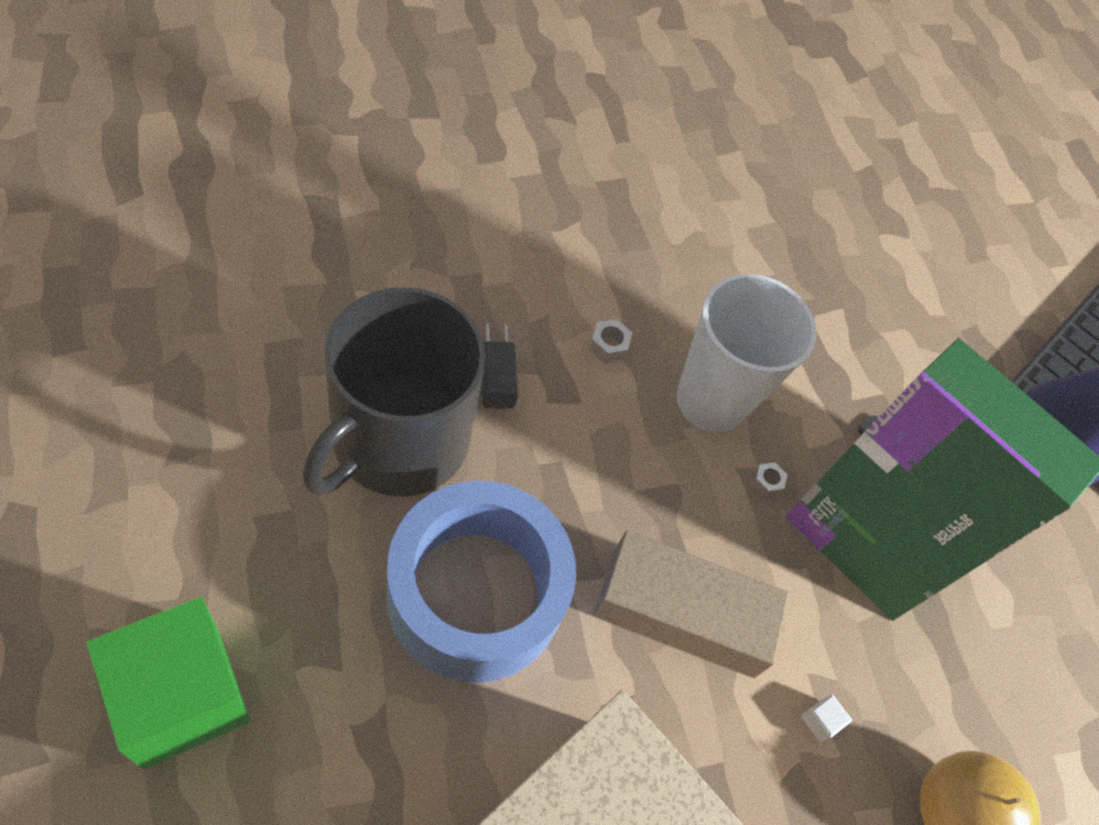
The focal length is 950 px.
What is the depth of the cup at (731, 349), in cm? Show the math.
Physical size ≈ 10.8 cm
Edges: (677, 404), (791, 290)
Apparent size = √((791 - 677)² + (404 - 290)²) = 161 px
Depth = focal length × physical size / apparent size = 950 × 10.8 / 161 = 63.7 cm
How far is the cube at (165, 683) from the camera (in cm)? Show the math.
Physical size ≈ 7.3 cm
Edges: (141, 621), (191, 748)
Apparent size = √((191 - 141)² + (748 - 621)²) = 136 px
Depth = focal length × physical size / apparent size = 950 × 7.3 / 136 = 51.0 cm
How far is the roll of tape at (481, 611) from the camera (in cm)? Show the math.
Physical size ≈ 11.2 cm
Edges: (481, 481), (481, 682)
Apparent size = 682 - 481 = 201 px
Depth = focal length × physical size / apparent size = 950 × 11.2 / 201 = 52.9 cm
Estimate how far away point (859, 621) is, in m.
0.601
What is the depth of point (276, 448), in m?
0.596
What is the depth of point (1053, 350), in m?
0.720
